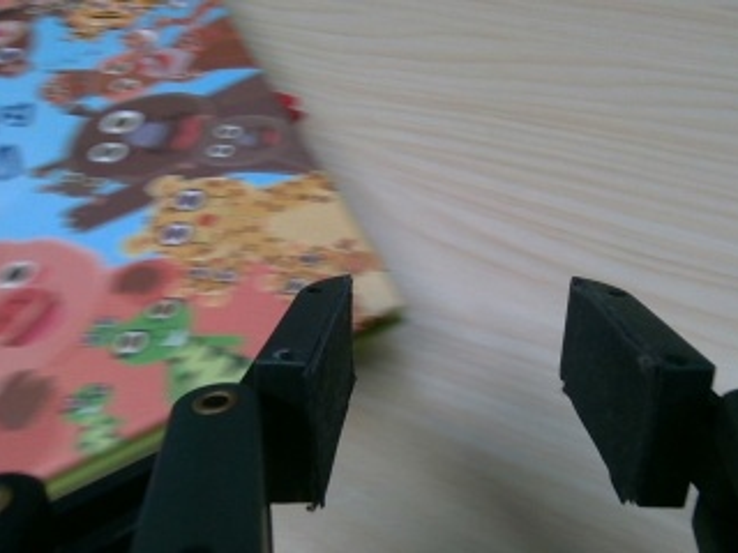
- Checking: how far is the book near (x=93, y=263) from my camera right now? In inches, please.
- It's 5.8 in away.
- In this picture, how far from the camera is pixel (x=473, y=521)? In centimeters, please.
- Its depth is about 12.1 cm.
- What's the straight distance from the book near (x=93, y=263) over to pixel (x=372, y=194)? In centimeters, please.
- Roughly 9.3 cm.
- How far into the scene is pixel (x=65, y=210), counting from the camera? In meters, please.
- It's 0.161 m away.
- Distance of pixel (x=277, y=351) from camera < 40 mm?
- No
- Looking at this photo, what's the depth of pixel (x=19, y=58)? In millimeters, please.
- I'd say 218 mm.
